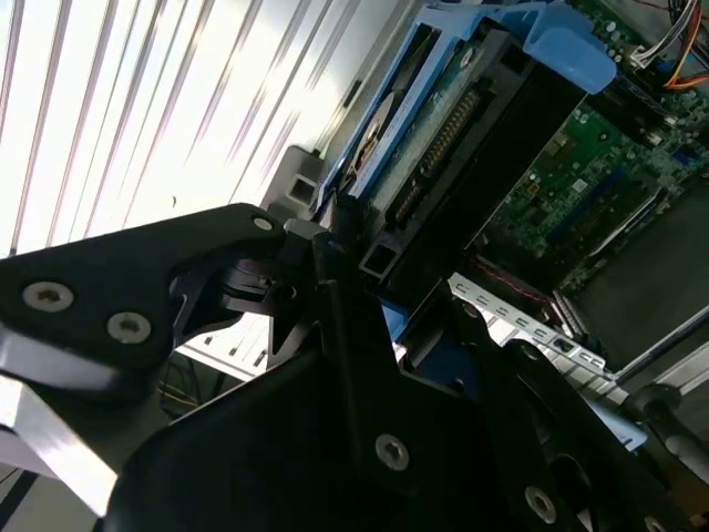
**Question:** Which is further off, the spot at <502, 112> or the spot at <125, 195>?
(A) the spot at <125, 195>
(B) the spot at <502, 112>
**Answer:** (A) the spot at <125, 195>

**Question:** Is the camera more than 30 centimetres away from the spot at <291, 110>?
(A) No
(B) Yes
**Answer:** (B) Yes

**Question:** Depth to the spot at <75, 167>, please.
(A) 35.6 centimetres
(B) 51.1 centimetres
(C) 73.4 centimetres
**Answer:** (B) 51.1 centimetres

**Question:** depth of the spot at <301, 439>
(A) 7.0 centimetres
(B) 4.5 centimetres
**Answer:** (A) 7.0 centimetres

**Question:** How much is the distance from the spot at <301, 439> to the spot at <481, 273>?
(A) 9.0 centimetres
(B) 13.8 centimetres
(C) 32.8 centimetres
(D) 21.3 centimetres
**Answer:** (C) 32.8 centimetres

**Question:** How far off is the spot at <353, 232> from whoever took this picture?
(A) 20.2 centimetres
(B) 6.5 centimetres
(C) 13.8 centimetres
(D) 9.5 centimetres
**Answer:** (C) 13.8 centimetres

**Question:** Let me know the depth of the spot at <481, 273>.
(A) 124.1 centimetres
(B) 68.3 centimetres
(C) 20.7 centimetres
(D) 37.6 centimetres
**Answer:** (D) 37.6 centimetres

